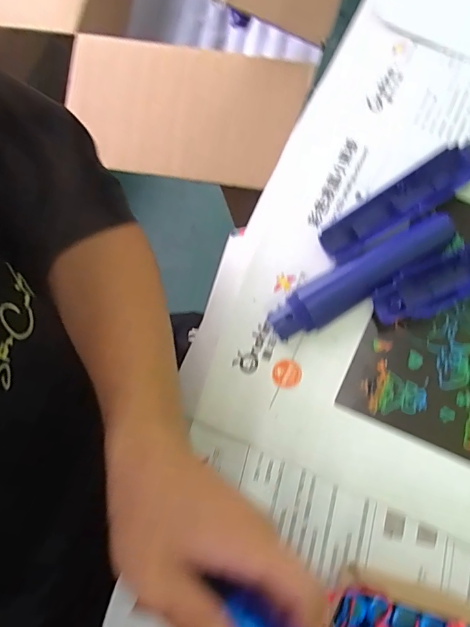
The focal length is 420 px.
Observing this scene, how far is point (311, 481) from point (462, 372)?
14.6cm

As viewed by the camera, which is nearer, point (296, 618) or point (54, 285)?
point (296, 618)

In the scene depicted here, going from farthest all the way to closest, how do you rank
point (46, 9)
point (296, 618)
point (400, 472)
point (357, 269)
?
point (46, 9)
point (357, 269)
point (400, 472)
point (296, 618)

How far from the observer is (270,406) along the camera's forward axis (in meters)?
0.32

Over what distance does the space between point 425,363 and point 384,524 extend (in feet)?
0.41

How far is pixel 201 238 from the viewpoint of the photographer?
3.536 ft

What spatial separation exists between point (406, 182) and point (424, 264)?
3.02 inches

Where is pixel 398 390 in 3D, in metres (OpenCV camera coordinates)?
(0.130, 0.061, 0.309)

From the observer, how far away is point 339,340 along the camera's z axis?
0.33 m

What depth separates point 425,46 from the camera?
387mm

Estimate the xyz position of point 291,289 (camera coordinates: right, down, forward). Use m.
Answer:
(0.049, -0.019, 0.341)

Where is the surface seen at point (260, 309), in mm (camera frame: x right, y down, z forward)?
(24, -2, 344)

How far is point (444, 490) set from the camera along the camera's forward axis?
0.930ft

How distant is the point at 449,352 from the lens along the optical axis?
30.9 centimetres

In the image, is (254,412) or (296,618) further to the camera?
(254,412)

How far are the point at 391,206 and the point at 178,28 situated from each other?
0.73 metres

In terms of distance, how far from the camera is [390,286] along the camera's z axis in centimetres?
31.3

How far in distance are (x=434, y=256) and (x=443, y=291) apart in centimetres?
3.0

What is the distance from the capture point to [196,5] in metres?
0.82

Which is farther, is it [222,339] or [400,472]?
[222,339]

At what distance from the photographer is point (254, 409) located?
32.0 centimetres

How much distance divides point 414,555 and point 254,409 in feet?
0.51

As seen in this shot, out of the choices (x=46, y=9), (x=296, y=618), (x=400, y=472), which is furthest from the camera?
(x=46, y=9)
